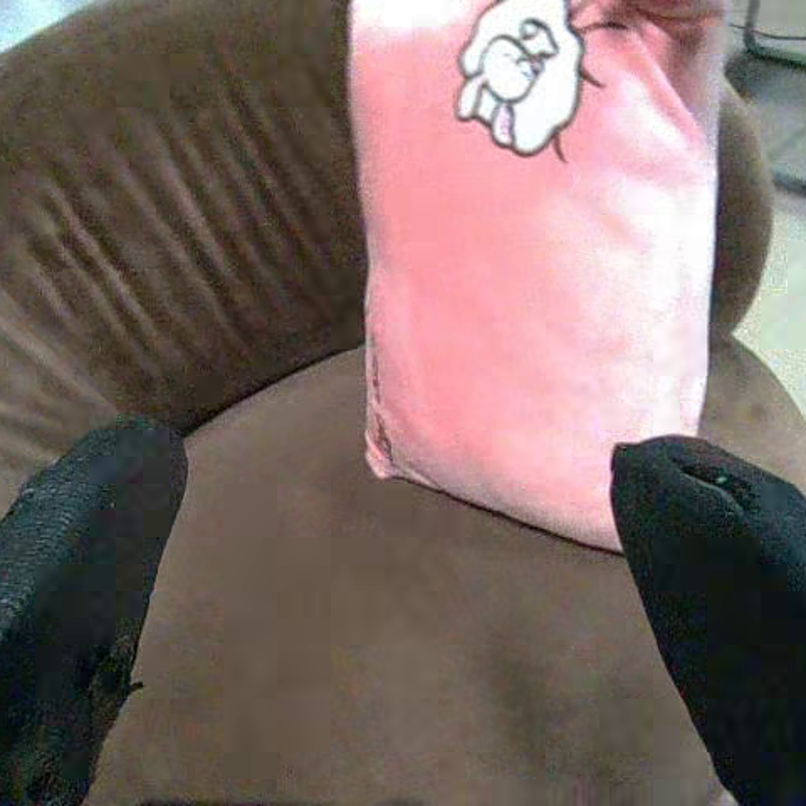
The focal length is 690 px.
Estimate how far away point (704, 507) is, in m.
0.079
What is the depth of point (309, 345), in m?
0.705
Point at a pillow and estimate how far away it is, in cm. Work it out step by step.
Position in the image: (534, 267)
Opposite edges: (368, 275), (711, 275)
Apparent size = 711 - 368 = 343 px
Physical size ≈ 20.8 cm
Distance = focal length · physical size / apparent size = 690 · 20.8 / 343 = 41.8 cm
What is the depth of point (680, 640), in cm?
8.4
